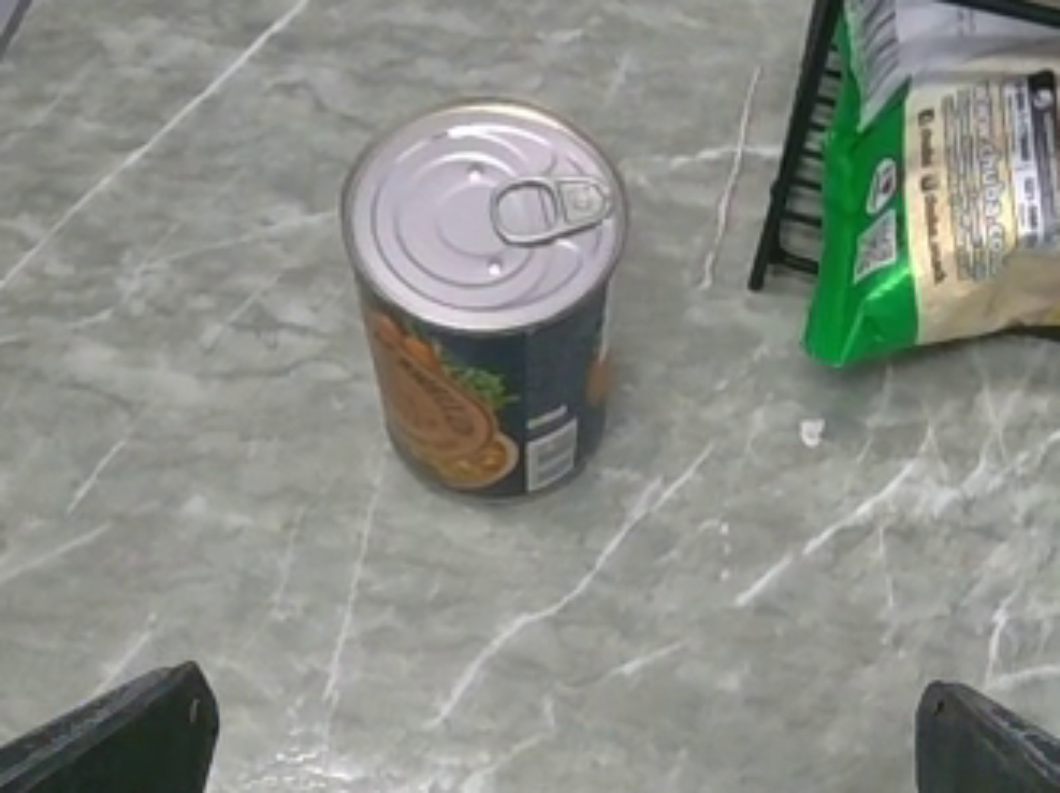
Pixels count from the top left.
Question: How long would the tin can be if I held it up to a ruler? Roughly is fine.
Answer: 0.12 m

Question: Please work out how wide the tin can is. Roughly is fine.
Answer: 0.06 m

